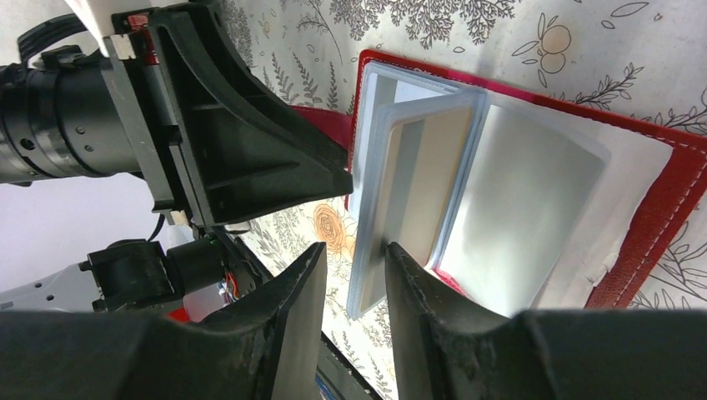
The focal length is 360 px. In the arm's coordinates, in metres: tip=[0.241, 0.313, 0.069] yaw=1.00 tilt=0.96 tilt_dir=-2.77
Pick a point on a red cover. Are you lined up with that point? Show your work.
Red cover: pixel (679, 187)
Spot straight below the gripper: (448, 209)
Offset right in the image ≈ 0.086 m
Offset up in the image ≈ 0.034 m
Image right, in the arm's axes = (cos(yaw), sin(yaw)) = (cos(1.00), sin(1.00)) = (0.540, 0.841)
Image up, in the arm's axes = (-sin(yaw), cos(yaw)) = (-0.841, 0.540)
Move = offset right × image right + offset up × image up = 0.086 × (0.540, 0.841) + 0.034 × (-0.841, 0.540) = (0.018, 0.091) m
Goal = tip + move = (0.241, 0.313) + (0.018, 0.091) = (0.259, 0.404) m
Length of the move = √(0.018² + 0.091²) = 0.093 m
Lined up (within 0.02 m)? 0.093 ≥ 0.02, so no
